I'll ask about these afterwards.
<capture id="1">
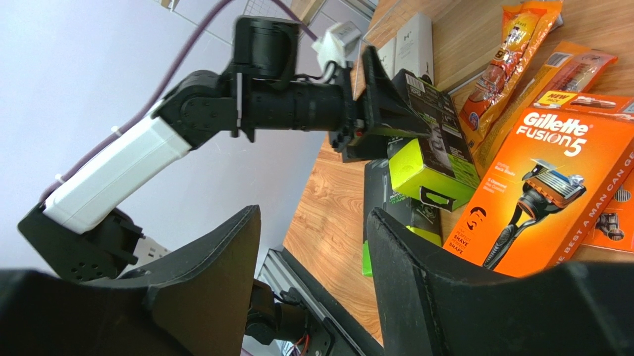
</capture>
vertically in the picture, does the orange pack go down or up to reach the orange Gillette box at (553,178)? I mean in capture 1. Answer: down
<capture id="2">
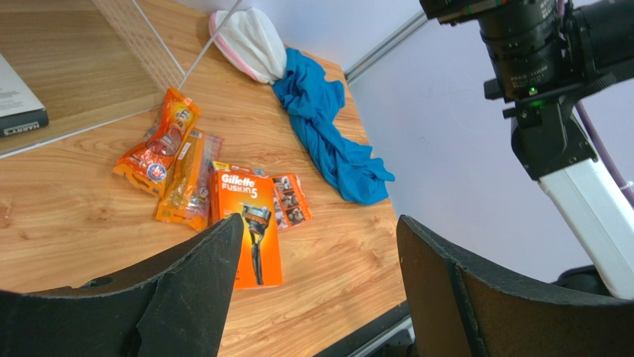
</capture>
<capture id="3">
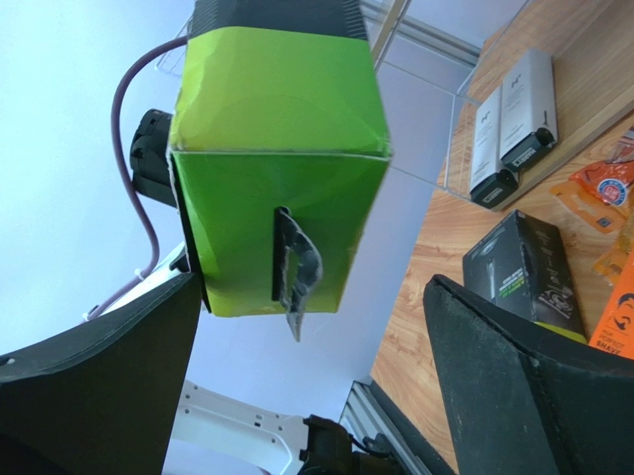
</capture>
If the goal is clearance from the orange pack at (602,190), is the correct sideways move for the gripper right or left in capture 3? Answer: left
